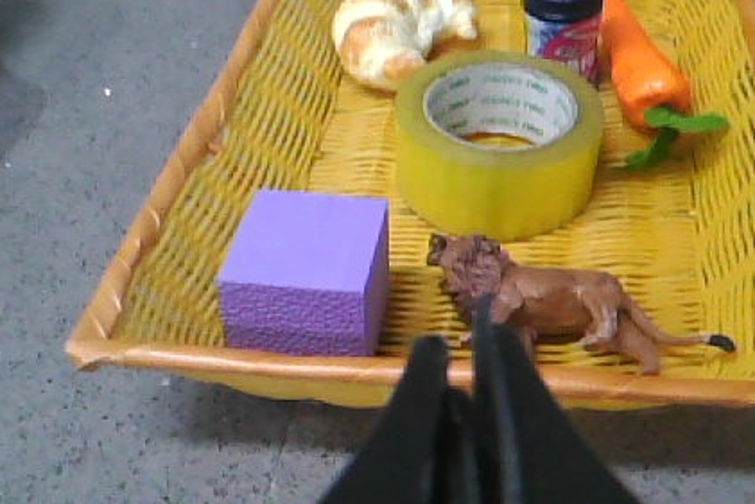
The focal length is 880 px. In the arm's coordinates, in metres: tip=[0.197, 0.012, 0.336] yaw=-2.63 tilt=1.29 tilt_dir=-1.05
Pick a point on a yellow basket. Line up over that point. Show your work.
Yellow basket: at (714, 237)
Where the gripper would land: below the image
Gap right in the image ≈ 0.111 m
Gap up in the image ≈ 0.249 m
Image right, in the arm's axes = (cos(yaw), sin(yaw)) = (cos(-2.63), sin(-2.63)) = (-0.872, -0.490)
Image up, in the arm's axes = (-sin(yaw), cos(yaw)) = (0.490, -0.872)
Move = gap right × image right + gap up × image up = 0.111 × (-0.872, -0.490) + 0.249 × (0.490, -0.872) = (0.025, -0.272) m
Target = tip + move = (0.197, 0.012) + (0.025, -0.272) = (0.222, -0.260) m
Length of the move = √(0.025² + (-0.272)²) = 0.273 m
Lined up before moving (within 0.02 m)? 0.273 ≥ 0.02, so no
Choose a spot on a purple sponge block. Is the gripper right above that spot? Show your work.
Purple sponge block: at (303, 278)
Where the gripper would land: below the image
Gap right in the image ≈ -0.072 m
Gap up in the image ≈ 0.178 m
Image right, in the arm's axes = (cos(yaw), sin(yaw)) = (cos(-2.63), sin(-2.63)) = (-0.872, -0.490)
Image up, in the arm's axes = (-sin(yaw), cos(yaw)) = (0.490, -0.872)
Move = gap right × image right + gap up × image up = -0.072 × (-0.872, -0.490) + 0.178 × (0.490, -0.872) = (0.150, -0.120) m
Target = tip + move = (0.197, 0.012) + (0.150, -0.120) = (0.347, -0.108) m
Length of the move = √(0.150² + (-0.120)²) = 0.192 m
Lined up (within 0.02 m)? 0.192 ≥ 0.02, so no
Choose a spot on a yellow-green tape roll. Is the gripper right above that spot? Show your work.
Yellow-green tape roll: at (503, 192)
Where the gripper would land: below the image
Gap right in the image ≈ 0.010 m
Gap up in the image ≈ 0.261 m
Image right, in the arm's axes = (cos(yaw), sin(yaw)) = (cos(-2.63), sin(-2.63)) = (-0.872, -0.490)
Image up, in the arm's axes = (-sin(yaw), cos(yaw)) = (0.490, -0.872)
Move = gap right × image right + gap up × image up = 0.010 × (-0.872, -0.490) + 0.261 × (0.490, -0.872) = (0.119, -0.232) m
Target = tip + move = (0.197, 0.012) + (0.119, -0.232) = (0.316, -0.220) m
Length of the move = √(0.119² + (-0.232)²) = 0.261 m
Lined up (within 0.02 m)? 0.261 ≥ 0.02, so no
